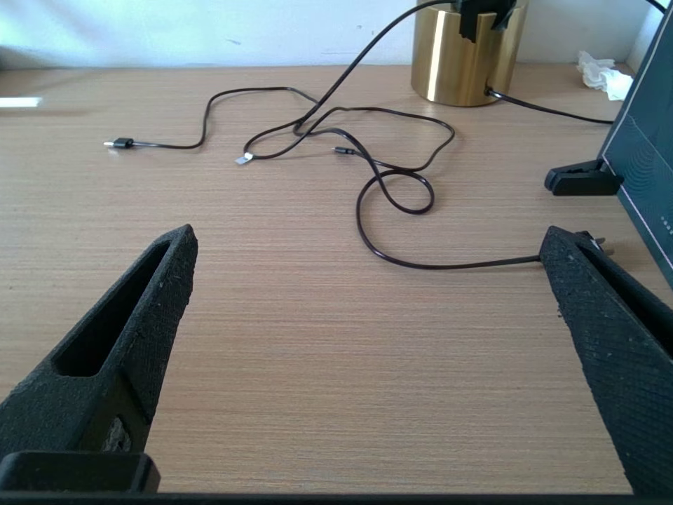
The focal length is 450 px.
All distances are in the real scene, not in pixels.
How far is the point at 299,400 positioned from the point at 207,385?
0.203 ft

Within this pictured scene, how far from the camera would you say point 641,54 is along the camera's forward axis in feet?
1.814

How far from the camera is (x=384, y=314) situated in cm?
33.0

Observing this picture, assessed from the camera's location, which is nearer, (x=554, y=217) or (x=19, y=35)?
(x=554, y=217)

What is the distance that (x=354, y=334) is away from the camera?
319 millimetres

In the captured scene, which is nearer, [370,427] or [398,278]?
[370,427]

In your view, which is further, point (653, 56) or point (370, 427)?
point (653, 56)

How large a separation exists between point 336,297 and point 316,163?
17.1 cm

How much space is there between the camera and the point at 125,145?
1.572ft

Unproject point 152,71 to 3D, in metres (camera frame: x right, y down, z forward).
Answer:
(-0.249, -0.246, 0.608)

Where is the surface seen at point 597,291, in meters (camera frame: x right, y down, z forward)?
(0.056, 0.008, 0.096)

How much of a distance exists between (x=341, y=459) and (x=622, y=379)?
204 mm

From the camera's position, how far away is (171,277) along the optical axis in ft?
0.332

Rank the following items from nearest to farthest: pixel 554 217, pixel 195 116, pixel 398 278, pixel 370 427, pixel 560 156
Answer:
pixel 370 427 < pixel 398 278 < pixel 554 217 < pixel 560 156 < pixel 195 116

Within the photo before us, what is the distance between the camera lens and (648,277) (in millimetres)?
354

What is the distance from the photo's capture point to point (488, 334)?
317 millimetres

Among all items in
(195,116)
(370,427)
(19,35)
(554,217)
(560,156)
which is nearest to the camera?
(370,427)

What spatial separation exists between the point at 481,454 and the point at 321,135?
0.351 meters

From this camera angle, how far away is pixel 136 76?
60.0cm

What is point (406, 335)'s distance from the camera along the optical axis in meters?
0.317

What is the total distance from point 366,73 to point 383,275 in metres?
0.340

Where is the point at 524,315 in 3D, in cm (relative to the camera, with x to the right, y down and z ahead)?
(13.6, 4.6, 32.7)

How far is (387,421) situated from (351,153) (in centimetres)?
27.7
